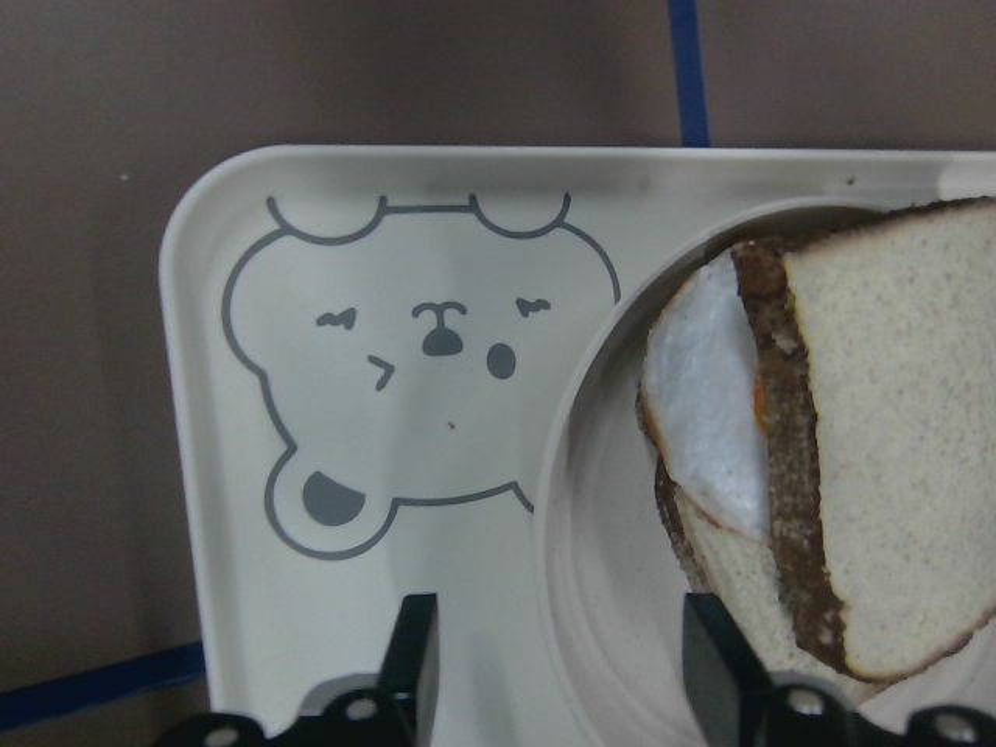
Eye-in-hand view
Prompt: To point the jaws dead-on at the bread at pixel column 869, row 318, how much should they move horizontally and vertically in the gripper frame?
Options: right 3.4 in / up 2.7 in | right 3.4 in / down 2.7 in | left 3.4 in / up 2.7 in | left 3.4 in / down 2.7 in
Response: right 3.4 in / up 2.7 in

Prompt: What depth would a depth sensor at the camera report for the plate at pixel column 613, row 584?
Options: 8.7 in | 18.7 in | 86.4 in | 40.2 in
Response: 8.7 in

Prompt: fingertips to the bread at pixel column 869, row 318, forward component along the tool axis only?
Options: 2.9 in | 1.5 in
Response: 1.5 in

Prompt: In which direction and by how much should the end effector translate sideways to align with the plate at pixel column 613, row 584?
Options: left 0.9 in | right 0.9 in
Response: right 0.9 in

